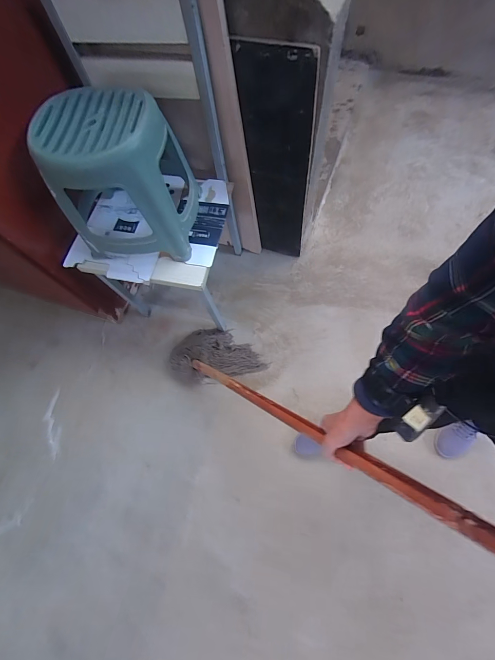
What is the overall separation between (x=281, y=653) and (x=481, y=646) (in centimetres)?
55.8

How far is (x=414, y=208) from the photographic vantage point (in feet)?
4.42

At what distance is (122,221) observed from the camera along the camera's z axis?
0.92m

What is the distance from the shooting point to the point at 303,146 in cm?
84.9

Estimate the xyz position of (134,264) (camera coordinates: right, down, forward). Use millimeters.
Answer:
(-321, -185, 848)

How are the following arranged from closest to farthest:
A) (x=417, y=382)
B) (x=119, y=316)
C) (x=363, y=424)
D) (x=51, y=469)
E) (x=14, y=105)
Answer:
1. (x=417, y=382)
2. (x=363, y=424)
3. (x=14, y=105)
4. (x=51, y=469)
5. (x=119, y=316)

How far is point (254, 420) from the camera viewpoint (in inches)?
41.97

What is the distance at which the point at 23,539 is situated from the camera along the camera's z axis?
1.01 meters

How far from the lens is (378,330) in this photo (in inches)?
45.45

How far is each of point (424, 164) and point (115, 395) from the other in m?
1.73

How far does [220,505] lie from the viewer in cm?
100.0

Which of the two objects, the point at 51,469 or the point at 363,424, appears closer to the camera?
the point at 363,424

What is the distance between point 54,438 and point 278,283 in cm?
104.9

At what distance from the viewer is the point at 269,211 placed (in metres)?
1.10

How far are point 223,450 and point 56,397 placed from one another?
2.284ft

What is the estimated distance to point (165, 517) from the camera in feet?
3.29

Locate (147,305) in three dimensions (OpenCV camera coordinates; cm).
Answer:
(-42.3, -10.3, 126.9)

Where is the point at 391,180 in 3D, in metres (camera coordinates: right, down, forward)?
(0.681, -0.708, 1.417)

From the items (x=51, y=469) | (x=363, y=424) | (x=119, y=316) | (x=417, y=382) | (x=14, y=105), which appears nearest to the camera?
(x=417, y=382)

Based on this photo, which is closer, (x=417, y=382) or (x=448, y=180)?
(x=417, y=382)

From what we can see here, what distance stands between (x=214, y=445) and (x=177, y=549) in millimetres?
329

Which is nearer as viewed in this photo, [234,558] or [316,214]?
[234,558]

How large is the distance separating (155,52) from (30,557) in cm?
151.7
